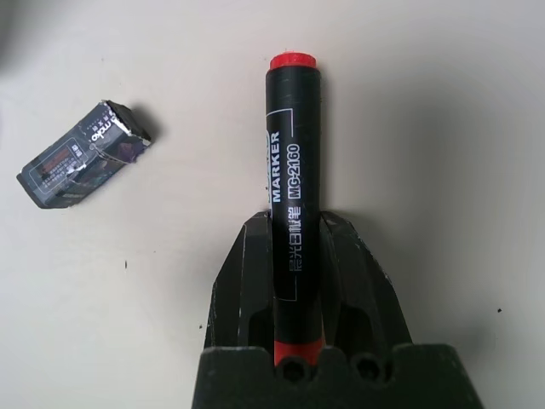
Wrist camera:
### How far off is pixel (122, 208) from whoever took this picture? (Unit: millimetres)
122 millimetres

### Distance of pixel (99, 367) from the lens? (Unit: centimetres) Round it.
12 centimetres

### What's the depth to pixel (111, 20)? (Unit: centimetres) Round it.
12 centimetres

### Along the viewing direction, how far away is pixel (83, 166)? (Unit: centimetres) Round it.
11 centimetres

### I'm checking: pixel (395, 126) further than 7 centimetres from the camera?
Yes

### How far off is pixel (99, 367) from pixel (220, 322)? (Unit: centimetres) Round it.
7 centimetres

